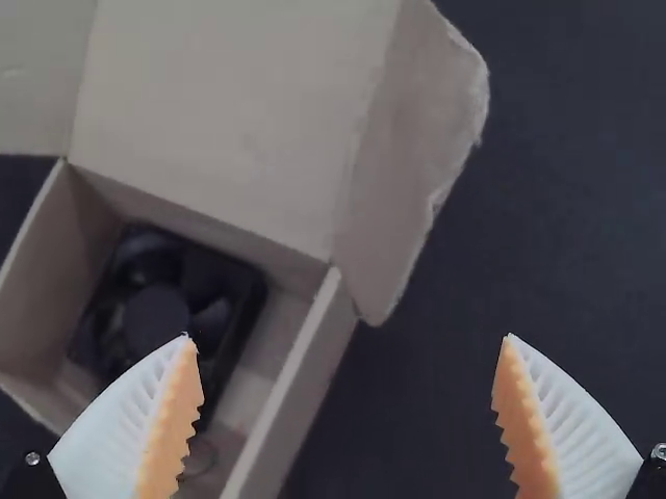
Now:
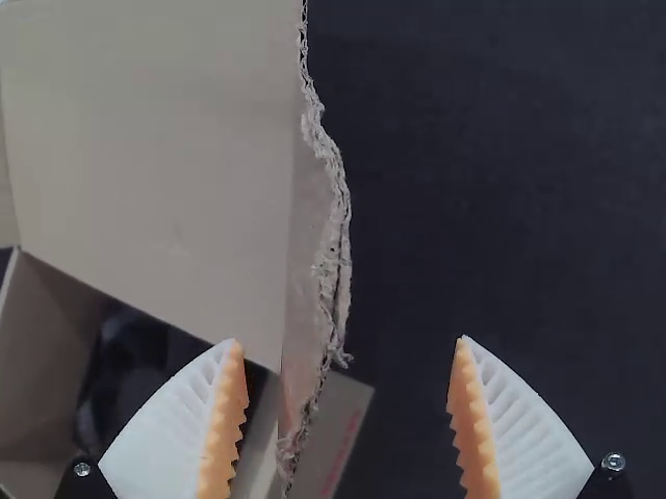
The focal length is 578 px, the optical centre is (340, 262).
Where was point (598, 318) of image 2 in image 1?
[540, 279]
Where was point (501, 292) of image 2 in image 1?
[463, 253]
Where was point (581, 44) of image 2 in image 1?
[536, 78]
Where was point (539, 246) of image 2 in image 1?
[494, 222]
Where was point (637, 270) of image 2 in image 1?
[571, 246]
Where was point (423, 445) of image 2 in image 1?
[396, 371]
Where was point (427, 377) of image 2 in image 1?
[401, 315]
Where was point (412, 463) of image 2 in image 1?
[387, 386]
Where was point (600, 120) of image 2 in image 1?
[547, 135]
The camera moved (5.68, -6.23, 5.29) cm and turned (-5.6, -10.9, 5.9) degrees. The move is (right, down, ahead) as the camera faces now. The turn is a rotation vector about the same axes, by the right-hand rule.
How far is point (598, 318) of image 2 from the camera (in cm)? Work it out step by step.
Match in image 1: (540, 279)
Lens distortion: too large to triangulate
Depth ≈ 24.5 cm
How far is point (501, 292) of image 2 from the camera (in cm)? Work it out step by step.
Match in image 1: (463, 253)
Lens distortion: small
Corrected for the turn = (463, 253) rotated by (5.6, 10.9, -5.9) degrees = (581, 174)
Disparity in y = 174 - 292 = -118 px
Pixels from centre = 174 - 262 = -88 px
Depth = (focal length × move down - pixels from centre × move ahead) / disparity = (578 × (-6.23) - (-88) × 5.29) / (-118) = (-3600.94 - (-465.52)) / (-118) = -3135.42 / (-118) = 26.6 cm
